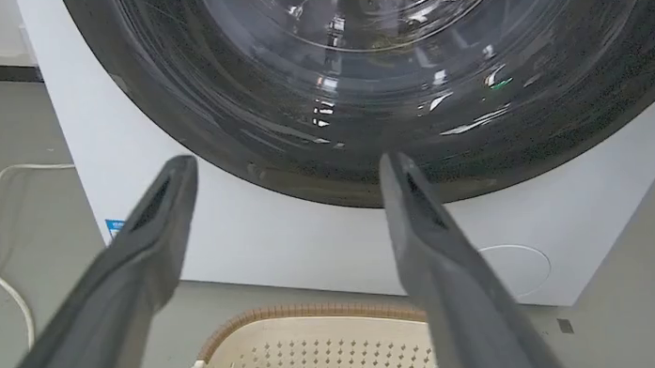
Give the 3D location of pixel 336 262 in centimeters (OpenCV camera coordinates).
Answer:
(1.0, 9.6, 57.4)

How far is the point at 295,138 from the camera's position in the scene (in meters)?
0.40

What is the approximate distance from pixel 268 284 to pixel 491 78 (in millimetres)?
385

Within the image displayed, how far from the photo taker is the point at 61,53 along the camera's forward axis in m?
0.39

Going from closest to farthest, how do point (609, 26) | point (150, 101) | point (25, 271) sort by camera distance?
1. point (609, 26)
2. point (150, 101)
3. point (25, 271)

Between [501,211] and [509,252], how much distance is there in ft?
0.23

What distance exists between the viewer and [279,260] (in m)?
0.58

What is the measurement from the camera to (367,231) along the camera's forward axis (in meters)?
0.53

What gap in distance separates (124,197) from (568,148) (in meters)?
0.45

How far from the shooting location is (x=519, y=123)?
0.38 m

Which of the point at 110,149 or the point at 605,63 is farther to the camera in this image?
the point at 110,149

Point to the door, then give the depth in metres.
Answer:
[644, 3], 0.310 metres

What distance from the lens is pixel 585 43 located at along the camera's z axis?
337mm

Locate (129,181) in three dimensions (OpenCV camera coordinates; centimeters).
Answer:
(-22.0, -0.2, 49.7)

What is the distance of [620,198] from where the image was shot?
483mm

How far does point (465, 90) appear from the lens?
0.39 metres

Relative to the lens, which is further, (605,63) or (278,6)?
(278,6)

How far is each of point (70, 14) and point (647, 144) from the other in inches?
20.36
